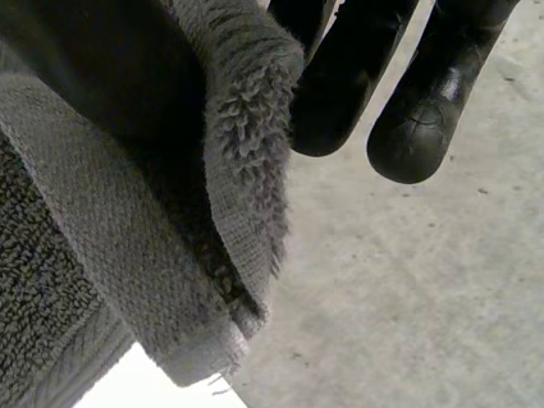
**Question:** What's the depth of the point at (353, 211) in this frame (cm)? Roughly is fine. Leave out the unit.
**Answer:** 70

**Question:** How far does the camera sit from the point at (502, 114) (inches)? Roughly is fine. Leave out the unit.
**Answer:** 26

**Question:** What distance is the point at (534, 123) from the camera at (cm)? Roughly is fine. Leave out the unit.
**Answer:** 65

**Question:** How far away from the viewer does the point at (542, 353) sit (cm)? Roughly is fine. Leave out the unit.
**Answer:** 66

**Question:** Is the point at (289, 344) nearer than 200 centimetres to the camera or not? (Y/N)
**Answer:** Y

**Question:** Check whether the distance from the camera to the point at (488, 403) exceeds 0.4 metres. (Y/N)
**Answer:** Y

